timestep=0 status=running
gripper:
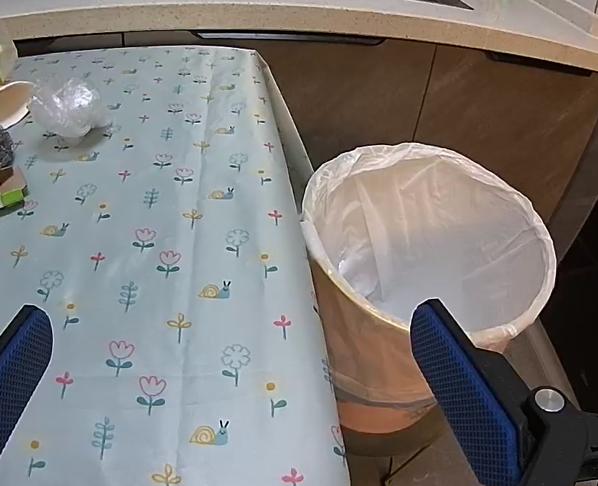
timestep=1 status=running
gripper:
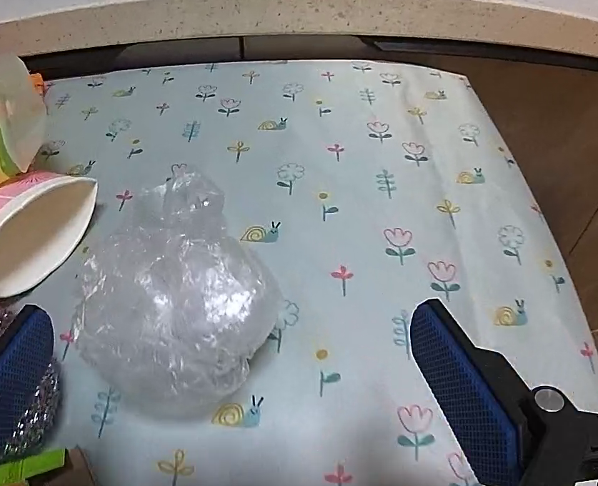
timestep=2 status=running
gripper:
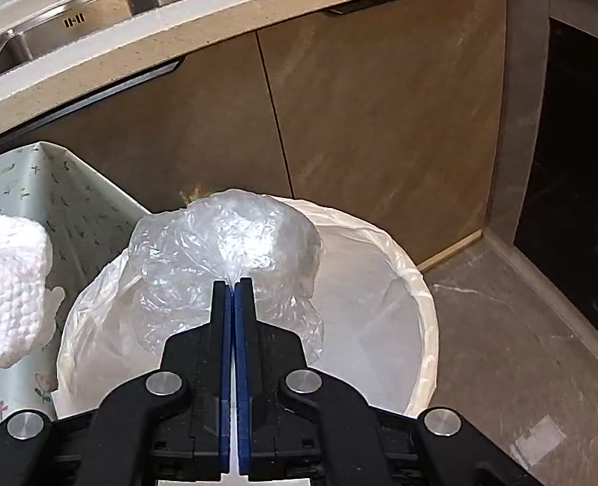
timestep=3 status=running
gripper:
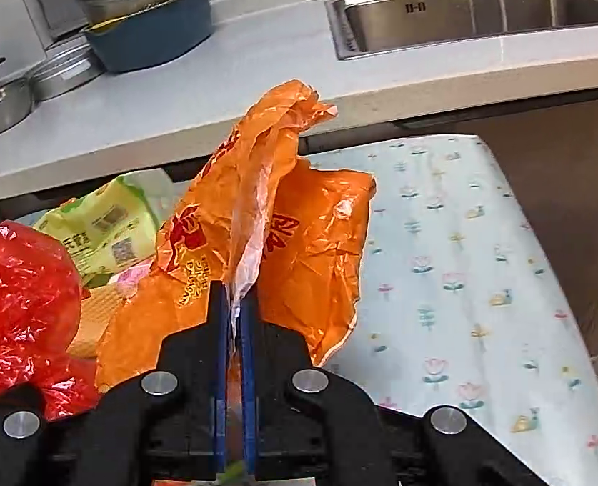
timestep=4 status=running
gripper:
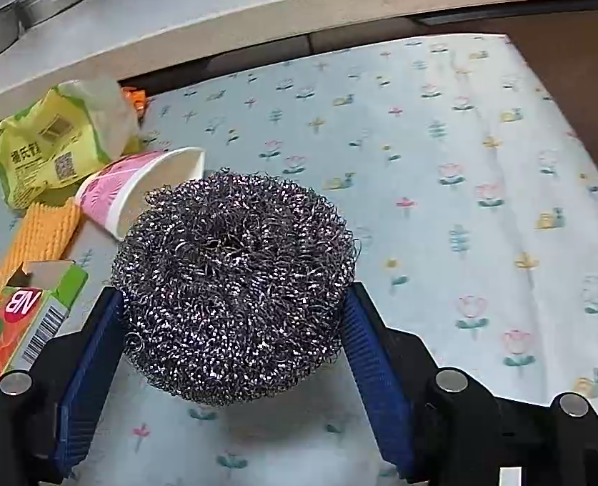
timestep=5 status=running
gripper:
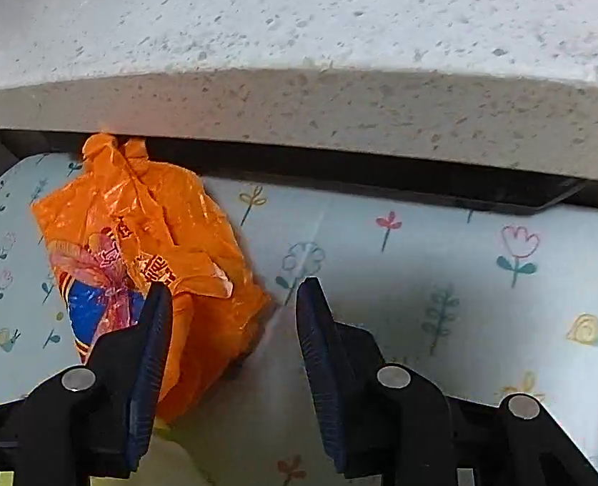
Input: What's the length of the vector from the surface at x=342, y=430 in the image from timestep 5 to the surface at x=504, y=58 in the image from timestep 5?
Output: Around 0.10 m
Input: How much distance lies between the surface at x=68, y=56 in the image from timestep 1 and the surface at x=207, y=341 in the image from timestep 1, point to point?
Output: Around 0.33 m
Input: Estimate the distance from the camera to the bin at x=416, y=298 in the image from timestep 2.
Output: Around 0.27 m
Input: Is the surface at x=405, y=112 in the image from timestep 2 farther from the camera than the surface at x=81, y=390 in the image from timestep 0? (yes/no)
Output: Yes
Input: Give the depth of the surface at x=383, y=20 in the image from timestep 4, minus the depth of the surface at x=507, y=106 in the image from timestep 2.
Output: -0.46 m
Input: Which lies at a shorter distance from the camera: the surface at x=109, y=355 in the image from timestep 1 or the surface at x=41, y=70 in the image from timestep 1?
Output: The surface at x=109, y=355 in the image from timestep 1
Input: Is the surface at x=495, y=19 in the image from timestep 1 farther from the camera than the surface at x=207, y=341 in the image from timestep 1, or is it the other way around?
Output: The surface at x=495, y=19 in the image from timestep 1
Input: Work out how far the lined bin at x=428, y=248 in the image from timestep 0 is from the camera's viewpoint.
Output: Around 0.54 m
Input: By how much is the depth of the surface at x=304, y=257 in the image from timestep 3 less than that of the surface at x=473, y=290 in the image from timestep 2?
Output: 0.93 m
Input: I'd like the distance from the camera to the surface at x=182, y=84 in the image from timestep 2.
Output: Around 0.53 m
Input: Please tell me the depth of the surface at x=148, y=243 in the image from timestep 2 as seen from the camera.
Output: Around 0.14 m
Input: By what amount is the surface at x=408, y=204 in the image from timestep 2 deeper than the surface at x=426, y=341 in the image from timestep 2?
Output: Around 0.66 m
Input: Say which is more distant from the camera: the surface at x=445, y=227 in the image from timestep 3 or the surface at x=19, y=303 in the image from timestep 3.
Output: The surface at x=445, y=227 in the image from timestep 3
